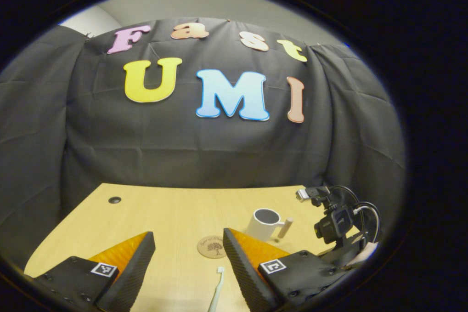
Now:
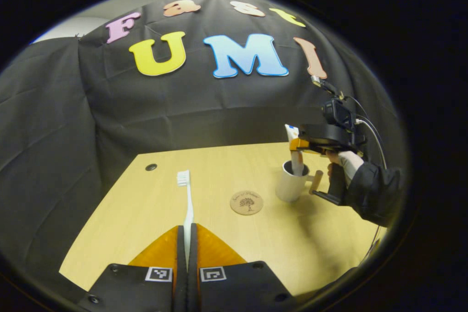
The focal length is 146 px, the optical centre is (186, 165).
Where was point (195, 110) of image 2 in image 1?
[168, 147]
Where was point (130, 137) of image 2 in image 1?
[98, 163]
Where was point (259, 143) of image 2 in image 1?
[228, 187]
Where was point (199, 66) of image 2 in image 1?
[184, 101]
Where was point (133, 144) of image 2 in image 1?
[100, 171]
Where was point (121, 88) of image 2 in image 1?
[104, 110]
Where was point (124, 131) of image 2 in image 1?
[95, 155]
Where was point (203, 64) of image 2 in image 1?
[189, 99]
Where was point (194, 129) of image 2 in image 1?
[164, 166]
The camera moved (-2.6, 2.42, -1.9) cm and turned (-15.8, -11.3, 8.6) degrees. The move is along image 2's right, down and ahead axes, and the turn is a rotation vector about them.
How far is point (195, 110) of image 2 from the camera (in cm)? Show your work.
Match in image 1: (168, 147)
Lens distortion: too large to triangulate
Depth by eye ≈ 74.9 cm
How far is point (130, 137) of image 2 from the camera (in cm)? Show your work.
Match in image 1: (98, 163)
Lens distortion: too large to triangulate
Depth by eye ≈ 88.7 cm
